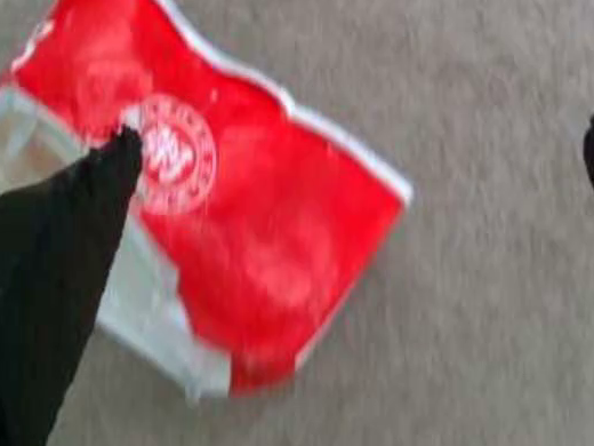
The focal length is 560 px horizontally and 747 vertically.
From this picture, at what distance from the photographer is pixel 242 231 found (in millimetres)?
194

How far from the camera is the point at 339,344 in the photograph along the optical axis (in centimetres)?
21.8

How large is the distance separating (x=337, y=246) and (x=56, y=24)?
4.82 inches

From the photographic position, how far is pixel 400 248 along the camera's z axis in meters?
0.23

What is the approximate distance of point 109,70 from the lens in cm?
20.2

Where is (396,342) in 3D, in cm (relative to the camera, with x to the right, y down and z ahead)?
(4.0, 3.5, 22.2)

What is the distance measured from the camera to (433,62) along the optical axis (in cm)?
25.4

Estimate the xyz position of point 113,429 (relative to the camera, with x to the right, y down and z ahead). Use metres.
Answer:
(-0.063, 0.053, 0.201)

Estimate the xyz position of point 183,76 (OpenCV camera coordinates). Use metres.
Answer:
(-0.042, -0.042, 0.206)

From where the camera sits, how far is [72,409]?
0.20 m

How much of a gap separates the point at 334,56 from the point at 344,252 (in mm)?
81

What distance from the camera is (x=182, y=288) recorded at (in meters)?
0.19

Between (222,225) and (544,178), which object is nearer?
(222,225)

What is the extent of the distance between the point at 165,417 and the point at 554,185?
7.19 inches

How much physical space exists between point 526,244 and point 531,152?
34mm

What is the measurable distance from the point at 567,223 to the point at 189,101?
0.17 m

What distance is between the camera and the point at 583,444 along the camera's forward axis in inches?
8.82

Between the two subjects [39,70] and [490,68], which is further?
[490,68]

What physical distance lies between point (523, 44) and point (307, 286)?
0.506 feet

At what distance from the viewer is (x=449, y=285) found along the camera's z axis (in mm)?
231

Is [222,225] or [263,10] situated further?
[263,10]
